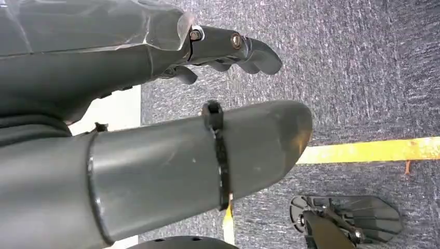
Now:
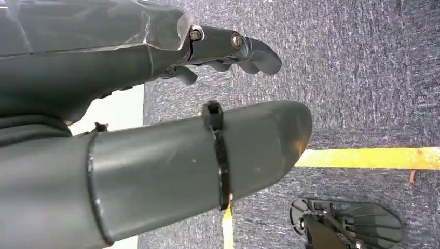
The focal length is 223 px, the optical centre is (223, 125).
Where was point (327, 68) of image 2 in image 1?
[319, 66]
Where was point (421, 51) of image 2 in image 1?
[408, 46]
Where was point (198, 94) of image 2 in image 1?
[195, 97]
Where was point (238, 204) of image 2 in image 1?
[238, 205]
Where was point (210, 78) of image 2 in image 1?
[206, 81]
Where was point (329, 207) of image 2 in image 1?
[329, 203]
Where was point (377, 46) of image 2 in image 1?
[367, 43]
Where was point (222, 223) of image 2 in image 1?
[223, 226]
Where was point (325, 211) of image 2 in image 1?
[324, 207]
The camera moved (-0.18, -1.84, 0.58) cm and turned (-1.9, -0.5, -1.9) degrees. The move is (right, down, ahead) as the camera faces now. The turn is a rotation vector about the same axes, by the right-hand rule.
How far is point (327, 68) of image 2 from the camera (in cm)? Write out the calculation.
Match in image 1: (319, 66)
Lens distortion: small
With the camera's turn undone = (319, 66) rotated by (1.9, 0.5, 1.9) degrees = (324, 61)
Shift in y = 61 − 68 = -7 px, too small to triangulate
Depth by eye ≈ 54.5 cm
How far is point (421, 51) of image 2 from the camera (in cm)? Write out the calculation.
Match in image 1: (408, 46)
Lens distortion: small
With the camera's turn undone = (408, 46) rotated by (1.9, 0.5, 1.9) degrees = (416, 43)
Shift in y = 43 − 51 = -8 px, too small to triangulate
Depth by eye ≈ 43.4 cm
